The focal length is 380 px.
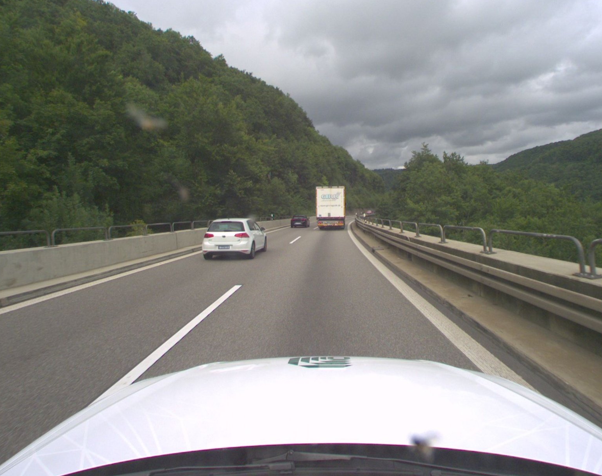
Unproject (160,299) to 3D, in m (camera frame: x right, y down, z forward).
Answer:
(-2.52, 1.08, 7.02)

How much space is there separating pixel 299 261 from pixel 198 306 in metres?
6.34

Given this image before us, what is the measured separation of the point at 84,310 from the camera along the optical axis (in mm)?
6355

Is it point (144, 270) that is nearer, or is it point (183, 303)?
point (183, 303)

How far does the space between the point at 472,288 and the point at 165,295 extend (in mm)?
5651

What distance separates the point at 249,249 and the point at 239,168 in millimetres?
26943

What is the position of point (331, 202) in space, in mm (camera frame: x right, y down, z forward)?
(2765, -3059, 32795)

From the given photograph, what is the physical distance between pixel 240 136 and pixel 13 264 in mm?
33298

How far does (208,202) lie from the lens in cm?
3266

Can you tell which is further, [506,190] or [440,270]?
[506,190]

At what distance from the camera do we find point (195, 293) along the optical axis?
7.48 m

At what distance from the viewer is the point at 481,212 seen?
63468 mm

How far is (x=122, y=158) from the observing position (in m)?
30.0

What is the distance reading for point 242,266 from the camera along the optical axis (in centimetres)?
1146

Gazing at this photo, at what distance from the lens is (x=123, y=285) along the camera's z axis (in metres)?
8.44

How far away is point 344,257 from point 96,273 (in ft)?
24.5

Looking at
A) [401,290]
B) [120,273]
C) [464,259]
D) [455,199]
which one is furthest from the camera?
[455,199]

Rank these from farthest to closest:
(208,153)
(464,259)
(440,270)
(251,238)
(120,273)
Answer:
(208,153) → (251,238) → (120,273) → (440,270) → (464,259)

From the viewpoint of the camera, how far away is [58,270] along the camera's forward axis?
9127 mm

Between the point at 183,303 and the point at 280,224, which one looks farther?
the point at 280,224

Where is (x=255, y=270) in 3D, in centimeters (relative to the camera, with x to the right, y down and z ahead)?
(-124, 86, 1059)

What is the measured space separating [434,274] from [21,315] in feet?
25.3

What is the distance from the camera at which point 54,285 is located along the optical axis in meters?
8.09
